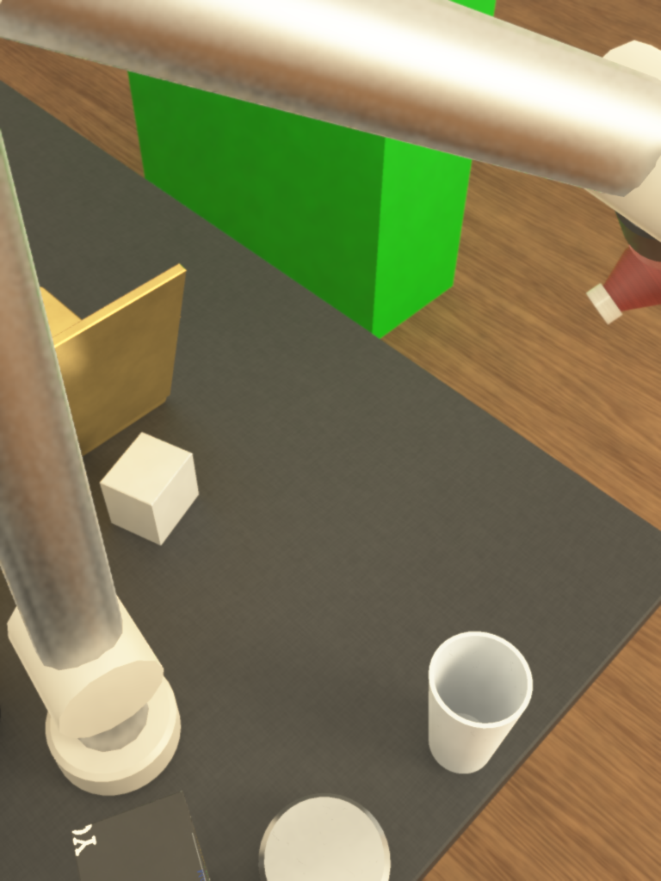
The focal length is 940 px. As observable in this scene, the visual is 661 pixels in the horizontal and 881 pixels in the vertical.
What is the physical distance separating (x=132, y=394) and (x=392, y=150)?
0.852 meters

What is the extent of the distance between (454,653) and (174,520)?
282 mm

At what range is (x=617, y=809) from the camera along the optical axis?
1.272m

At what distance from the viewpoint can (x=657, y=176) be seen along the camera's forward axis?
1.346 ft

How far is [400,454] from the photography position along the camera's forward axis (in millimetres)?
855

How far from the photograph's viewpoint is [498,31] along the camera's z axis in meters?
0.354

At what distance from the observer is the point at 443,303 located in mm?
1913

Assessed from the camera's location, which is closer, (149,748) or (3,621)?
(149,748)

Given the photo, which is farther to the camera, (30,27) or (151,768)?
(151,768)

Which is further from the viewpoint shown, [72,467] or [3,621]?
[3,621]

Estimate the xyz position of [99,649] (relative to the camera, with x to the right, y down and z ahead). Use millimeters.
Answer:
(-134, 121, 542)

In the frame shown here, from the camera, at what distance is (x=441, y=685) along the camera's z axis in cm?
65.2

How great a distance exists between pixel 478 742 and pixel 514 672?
5.2 centimetres

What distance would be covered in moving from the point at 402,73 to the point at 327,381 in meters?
0.586

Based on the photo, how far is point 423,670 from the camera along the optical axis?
2.363ft

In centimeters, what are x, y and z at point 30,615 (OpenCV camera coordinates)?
(-16.2, 9.4, 50.5)

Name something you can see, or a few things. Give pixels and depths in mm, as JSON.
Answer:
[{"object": "box", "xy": [150, 488], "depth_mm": 754}]

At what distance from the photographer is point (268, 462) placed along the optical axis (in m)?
0.848
